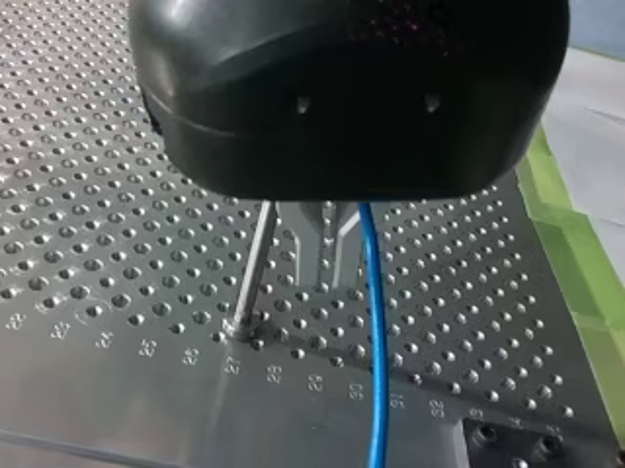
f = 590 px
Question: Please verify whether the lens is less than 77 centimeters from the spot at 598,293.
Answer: yes

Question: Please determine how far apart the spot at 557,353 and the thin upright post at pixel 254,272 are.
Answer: That's roughly 183 millimeters.

